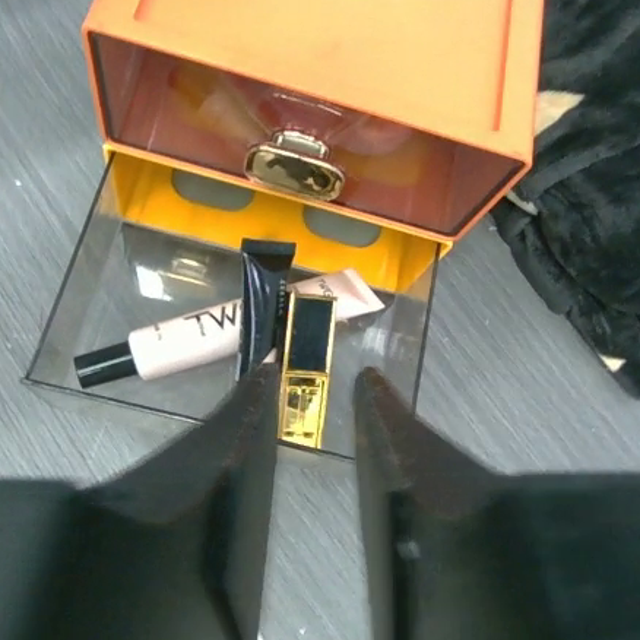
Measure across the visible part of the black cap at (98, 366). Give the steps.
Actual span ≈ 2.5 cm
Endpoints: (77, 372), (132, 358)
Span in pixels = sqrt((132 - 77)^2 + (372 - 358)^2) = 57 px
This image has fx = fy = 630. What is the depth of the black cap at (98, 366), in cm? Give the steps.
Depth = focal length * actual span / span in pixels = 630 * 2.5 / 57 = 27.6 cm
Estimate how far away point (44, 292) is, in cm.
39.2
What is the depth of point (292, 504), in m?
0.382
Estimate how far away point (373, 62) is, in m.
0.231
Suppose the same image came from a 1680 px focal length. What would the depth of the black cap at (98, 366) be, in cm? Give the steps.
Depth = focal length * actual span / span in pixels = 1680 * 2.5 / 57 = 73.7 cm
